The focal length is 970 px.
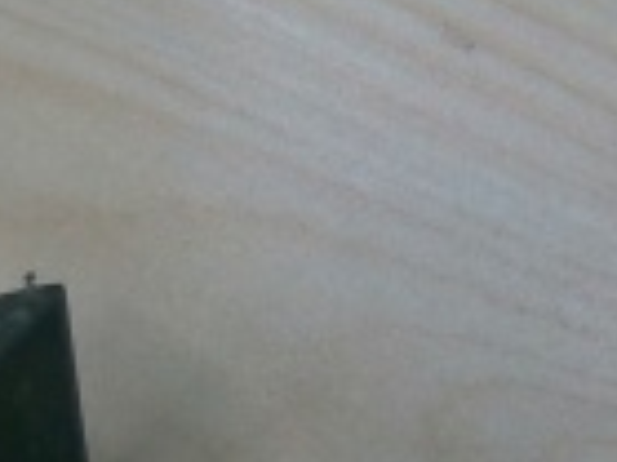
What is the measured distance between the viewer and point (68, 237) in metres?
0.12

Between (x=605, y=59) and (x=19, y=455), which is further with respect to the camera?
(x=605, y=59)

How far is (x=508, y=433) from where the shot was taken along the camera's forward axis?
0.10 metres

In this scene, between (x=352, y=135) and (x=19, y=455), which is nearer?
(x=19, y=455)

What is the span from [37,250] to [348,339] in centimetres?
3.8

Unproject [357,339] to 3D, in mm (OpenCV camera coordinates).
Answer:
(6, 12, 104)

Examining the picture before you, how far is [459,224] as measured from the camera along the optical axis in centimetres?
10.9

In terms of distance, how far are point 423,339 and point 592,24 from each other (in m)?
0.05

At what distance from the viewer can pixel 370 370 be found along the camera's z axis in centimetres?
10.2

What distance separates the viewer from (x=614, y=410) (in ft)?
0.32

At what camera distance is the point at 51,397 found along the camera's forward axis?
0.265 ft

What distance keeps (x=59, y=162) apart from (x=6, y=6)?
0.088ft

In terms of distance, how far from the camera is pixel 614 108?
11.4 cm

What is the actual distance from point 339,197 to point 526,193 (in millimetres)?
22

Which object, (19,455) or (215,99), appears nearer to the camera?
(19,455)

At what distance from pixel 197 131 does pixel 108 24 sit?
2.2 cm

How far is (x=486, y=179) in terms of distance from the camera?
0.366 ft

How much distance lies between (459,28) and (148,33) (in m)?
0.04

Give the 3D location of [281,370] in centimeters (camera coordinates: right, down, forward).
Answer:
(-0.2, 1.5, 10.4)

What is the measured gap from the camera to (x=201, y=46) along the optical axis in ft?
0.42

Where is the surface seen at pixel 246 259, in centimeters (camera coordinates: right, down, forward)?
(-0.7, 0.3, 11.1)
